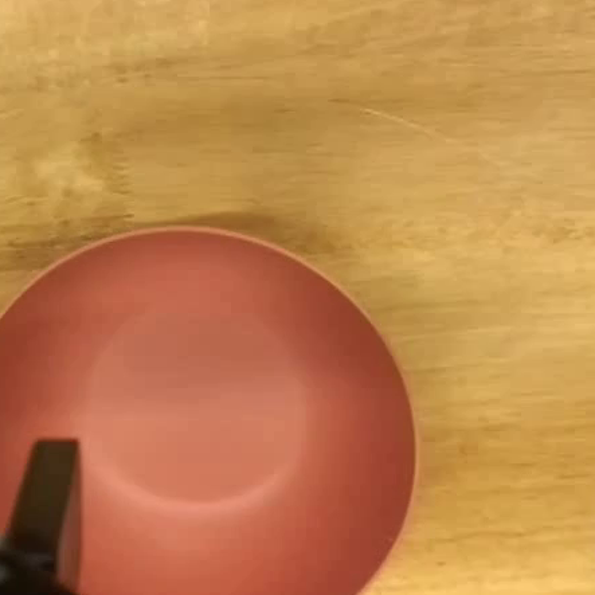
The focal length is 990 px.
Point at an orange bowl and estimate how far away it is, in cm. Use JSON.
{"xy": [183, 351], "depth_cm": 41.6}
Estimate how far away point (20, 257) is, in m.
0.414
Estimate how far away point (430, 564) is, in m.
0.433
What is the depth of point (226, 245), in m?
0.367
